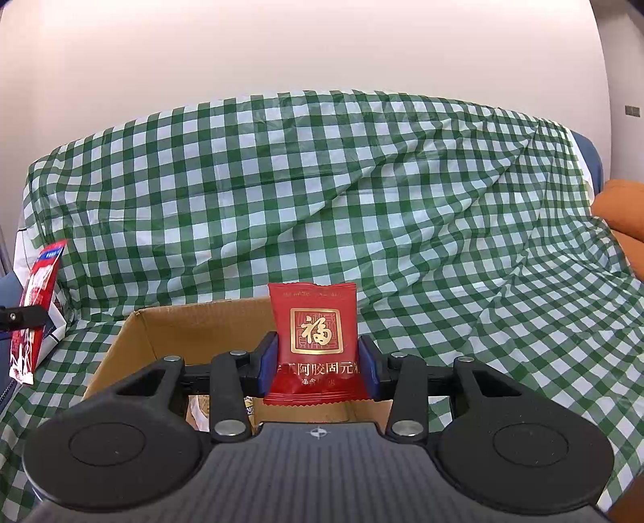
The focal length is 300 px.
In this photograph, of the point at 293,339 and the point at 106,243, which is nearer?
the point at 293,339

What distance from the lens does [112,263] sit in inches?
21.45

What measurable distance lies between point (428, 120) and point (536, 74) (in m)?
0.717

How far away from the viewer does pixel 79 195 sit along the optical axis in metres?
0.493

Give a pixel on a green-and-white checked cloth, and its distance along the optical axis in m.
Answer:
(362, 192), 0.633 m

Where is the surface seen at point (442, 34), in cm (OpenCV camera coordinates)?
(39.2, -73.9, 67.2)

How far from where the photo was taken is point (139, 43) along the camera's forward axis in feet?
1.789

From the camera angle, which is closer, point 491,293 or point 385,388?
point 385,388

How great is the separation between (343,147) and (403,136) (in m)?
0.149

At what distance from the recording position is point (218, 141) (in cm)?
57.1

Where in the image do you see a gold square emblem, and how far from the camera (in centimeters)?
[314,342], 13.6 centimeters

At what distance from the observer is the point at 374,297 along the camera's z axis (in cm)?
56.9

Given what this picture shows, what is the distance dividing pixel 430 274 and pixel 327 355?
541 mm

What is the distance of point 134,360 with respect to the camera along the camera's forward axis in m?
0.331

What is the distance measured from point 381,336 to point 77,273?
0.668m

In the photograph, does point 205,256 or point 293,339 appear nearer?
point 293,339

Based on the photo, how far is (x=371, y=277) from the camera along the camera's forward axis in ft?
1.947

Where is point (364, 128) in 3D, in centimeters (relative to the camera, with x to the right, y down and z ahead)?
(10.5, -31.9, 62.2)

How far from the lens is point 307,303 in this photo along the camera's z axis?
0.493 ft
